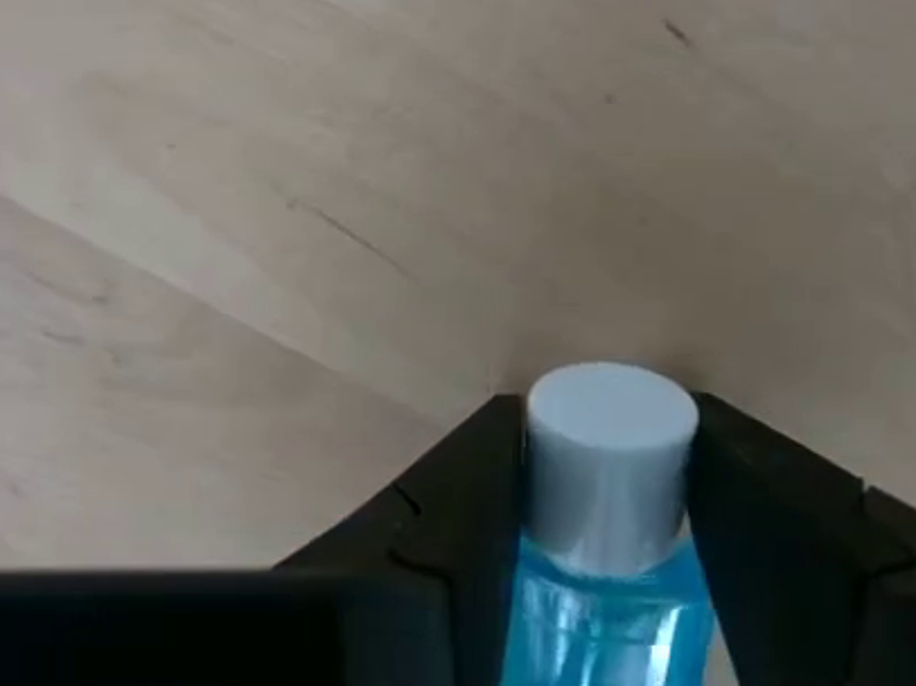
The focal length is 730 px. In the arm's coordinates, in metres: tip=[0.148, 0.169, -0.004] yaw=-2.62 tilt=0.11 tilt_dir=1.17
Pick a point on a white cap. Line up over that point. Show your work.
White cap: pixel (610, 436)
Spot straight below the gripper: (599, 421)
Offset right in the picture ~ 0.000 m
Offset up in the picture ~ 0.010 m (measured parallel to the ground, though from here the point appears below the landing spot)
Picture right, in the arm's axes = (cos(yaw), sin(yaw)) = (cos(-2.62), sin(-2.62)) = (-0.867, -0.498)
Picture up, in the arm's axes = (-sin(yaw), cos(yaw)) = (0.498, -0.867)
Move = offset right * picture right + offset up * picture up = 0.000 * (-0.867, -0.498) + 0.010 * (0.498, -0.867) = (0.005, -0.009) m
New position = tip + move = (0.148, 0.169) + (0.005, -0.009) = (0.153, 0.160) m
Distance to move = sqrt(0.005**2 + (-0.009)**2) = 0.010 m
Lined up already (within 0.02 m)? 0.010 < 0.02, so yes
